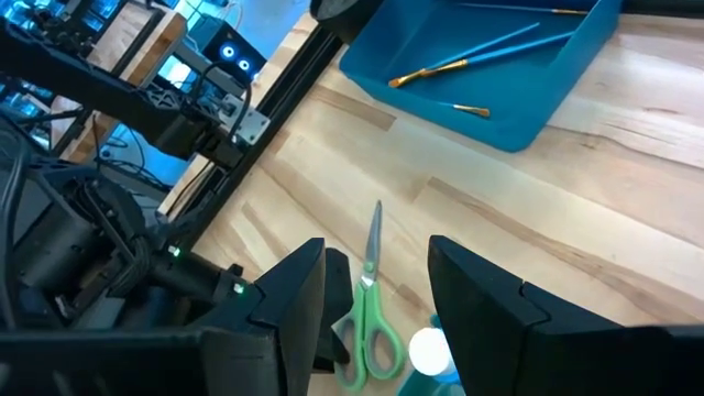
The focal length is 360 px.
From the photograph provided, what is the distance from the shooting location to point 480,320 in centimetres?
7.5

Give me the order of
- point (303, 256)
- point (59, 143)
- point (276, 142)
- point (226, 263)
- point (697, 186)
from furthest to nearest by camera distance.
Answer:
point (59, 143)
point (276, 142)
point (226, 263)
point (697, 186)
point (303, 256)

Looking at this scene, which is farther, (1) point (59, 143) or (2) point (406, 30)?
(1) point (59, 143)

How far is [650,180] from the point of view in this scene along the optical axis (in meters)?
0.27

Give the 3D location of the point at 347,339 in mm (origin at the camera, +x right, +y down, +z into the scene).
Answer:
(-4, 147, 363)

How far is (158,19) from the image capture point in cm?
138.1

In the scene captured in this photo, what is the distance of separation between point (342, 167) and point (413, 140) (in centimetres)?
10.1

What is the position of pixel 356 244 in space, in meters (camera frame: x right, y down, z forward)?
(0.007, 0.057, 0.408)

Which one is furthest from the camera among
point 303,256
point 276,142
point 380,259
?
point 276,142

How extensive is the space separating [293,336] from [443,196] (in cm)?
32.4

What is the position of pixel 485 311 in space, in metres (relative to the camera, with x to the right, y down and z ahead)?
(0.028, 0.024, 0.073)

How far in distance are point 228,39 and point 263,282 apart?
2.31m

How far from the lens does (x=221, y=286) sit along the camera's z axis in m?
0.29

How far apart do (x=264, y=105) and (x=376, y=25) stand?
0.24 metres

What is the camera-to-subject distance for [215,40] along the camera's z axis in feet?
6.66

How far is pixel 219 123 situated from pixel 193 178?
19.5 centimetres

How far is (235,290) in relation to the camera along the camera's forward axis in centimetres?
29.5

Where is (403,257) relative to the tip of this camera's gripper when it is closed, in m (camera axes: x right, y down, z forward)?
(0.043, 0.047, 0.259)

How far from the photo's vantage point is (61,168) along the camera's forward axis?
0.25 metres

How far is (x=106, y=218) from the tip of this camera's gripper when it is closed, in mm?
212

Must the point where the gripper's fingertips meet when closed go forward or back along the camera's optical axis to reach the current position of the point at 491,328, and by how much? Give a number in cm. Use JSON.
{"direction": "back", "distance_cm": 3.9}

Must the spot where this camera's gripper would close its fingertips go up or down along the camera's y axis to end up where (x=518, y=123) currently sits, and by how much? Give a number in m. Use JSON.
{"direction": "up", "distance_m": 0.079}

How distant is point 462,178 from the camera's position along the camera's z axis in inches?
14.48

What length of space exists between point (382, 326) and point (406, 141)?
0.21 metres

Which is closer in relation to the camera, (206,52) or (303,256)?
(303,256)

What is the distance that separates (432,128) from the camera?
416 mm
